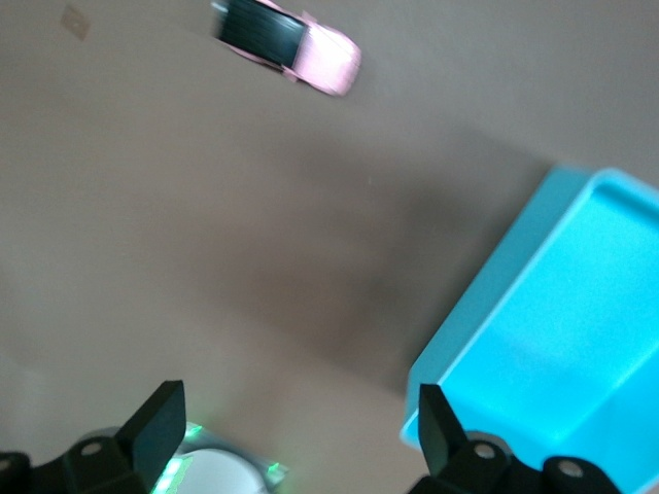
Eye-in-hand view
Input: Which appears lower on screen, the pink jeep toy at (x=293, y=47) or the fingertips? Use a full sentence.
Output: In the photo, the fingertips appear lower than the pink jeep toy at (x=293, y=47).
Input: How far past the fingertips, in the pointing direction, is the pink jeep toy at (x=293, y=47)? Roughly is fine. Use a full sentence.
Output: Looking down the gripper's axis, the fingertips are behind the pink jeep toy at (x=293, y=47) by 25 centimeters.
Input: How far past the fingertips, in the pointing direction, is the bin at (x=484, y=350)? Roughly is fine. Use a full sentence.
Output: Looking down the gripper's axis, the fingertips are behind the bin at (x=484, y=350) by 30 centimeters.
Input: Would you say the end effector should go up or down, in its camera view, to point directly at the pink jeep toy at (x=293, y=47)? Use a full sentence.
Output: For the fingers to point right at the pink jeep toy at (x=293, y=47), the wrist-cam view says move up.
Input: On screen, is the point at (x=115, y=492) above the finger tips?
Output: No.
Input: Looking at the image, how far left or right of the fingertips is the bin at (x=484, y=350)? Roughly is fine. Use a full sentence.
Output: The lateral move that lines the hand up with the bin at (x=484, y=350) is 20 centimeters to the right.
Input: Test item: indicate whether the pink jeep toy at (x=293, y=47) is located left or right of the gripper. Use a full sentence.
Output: With respect to the fingers, the pink jeep toy at (x=293, y=47) is located on the left.
